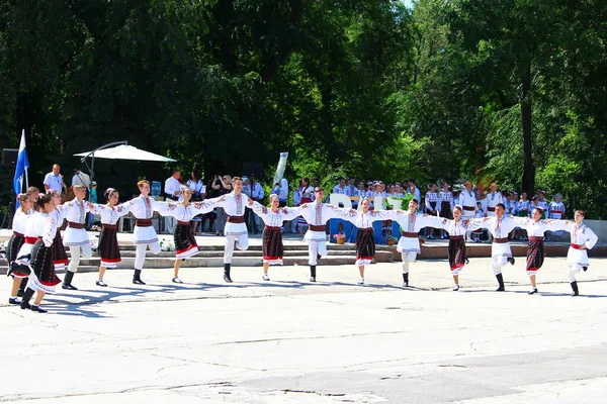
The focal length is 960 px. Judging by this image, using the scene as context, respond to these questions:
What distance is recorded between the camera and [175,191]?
25844mm

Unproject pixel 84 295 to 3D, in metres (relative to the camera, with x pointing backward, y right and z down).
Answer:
(-16.25, -3.72, 1.59)

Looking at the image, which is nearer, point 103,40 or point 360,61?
point 103,40

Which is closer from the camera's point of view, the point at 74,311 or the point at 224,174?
the point at 74,311

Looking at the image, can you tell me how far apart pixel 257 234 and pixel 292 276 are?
294 inches

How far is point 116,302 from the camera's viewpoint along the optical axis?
15586mm

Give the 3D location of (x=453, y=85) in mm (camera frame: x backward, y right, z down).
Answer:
(-41312, 6494, -5051)

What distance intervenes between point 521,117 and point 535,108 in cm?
66

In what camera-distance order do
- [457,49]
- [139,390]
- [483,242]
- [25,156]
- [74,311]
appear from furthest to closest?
[457,49] > [483,242] > [25,156] > [74,311] > [139,390]

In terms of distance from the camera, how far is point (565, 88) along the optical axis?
36938 mm

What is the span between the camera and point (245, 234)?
19703mm

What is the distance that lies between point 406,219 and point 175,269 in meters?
5.00

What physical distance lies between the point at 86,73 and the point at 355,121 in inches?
533

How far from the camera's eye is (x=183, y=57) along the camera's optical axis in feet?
98.3

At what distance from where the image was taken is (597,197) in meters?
36.7

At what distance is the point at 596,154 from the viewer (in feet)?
120

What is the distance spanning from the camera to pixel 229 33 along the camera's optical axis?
35531 millimetres

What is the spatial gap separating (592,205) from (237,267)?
1909 centimetres

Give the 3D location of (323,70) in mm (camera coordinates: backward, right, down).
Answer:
(-38031, 785, -5254)

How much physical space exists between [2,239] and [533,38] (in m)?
20.9

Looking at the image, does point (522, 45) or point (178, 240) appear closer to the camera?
point (178, 240)

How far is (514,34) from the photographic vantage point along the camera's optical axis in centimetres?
3497

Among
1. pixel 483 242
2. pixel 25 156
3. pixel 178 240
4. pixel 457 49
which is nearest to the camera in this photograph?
pixel 178 240
